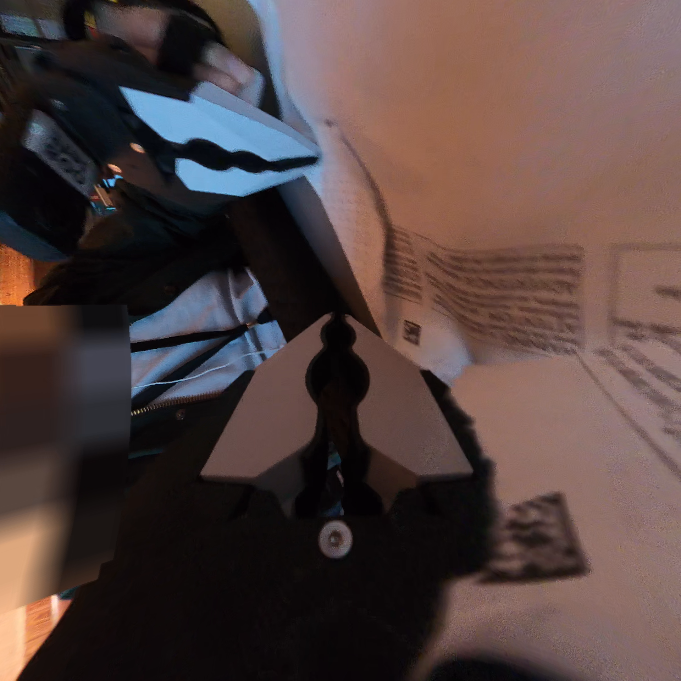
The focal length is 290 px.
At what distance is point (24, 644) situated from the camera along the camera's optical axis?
264.2cm

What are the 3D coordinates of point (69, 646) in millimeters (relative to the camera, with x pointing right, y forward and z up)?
(-39, 41, -44)

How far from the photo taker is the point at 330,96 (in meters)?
0.123

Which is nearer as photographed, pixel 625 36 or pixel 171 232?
pixel 625 36

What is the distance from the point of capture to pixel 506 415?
80mm

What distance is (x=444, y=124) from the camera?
0.081 meters

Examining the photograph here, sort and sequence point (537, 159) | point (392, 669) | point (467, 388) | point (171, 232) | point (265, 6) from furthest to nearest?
point (171, 232), point (265, 6), point (467, 388), point (537, 159), point (392, 669)

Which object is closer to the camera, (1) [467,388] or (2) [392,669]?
(2) [392,669]

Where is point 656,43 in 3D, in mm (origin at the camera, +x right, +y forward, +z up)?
(56, 51, 53)

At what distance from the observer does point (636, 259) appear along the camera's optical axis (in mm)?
61

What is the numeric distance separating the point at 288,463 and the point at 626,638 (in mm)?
61

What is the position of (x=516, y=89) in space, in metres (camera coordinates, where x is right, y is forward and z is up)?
(0.043, 0.070, 0.061)

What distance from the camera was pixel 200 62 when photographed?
0.156 m

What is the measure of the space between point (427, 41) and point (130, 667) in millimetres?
141

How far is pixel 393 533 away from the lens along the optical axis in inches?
2.00

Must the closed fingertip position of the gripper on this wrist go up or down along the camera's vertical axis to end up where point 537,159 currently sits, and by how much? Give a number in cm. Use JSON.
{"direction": "up", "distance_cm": 3.2}

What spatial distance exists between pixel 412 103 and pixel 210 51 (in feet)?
0.472

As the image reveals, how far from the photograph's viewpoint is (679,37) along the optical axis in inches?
1.94

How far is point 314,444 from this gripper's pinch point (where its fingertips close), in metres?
0.091

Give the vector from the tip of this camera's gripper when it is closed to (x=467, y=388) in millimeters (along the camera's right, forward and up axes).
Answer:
(44, -57, -29)

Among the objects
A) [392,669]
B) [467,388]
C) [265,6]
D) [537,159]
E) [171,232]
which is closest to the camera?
[392,669]

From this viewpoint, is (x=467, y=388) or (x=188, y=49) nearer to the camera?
(x=467, y=388)

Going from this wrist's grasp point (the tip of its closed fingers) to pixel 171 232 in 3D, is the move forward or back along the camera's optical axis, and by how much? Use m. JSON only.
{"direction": "forward", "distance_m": 0.276}

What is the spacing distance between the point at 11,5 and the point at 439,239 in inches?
257.96

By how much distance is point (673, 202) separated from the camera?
0.055 metres

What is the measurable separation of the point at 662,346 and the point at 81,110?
27.6 centimetres

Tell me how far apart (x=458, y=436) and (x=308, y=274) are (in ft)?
0.491
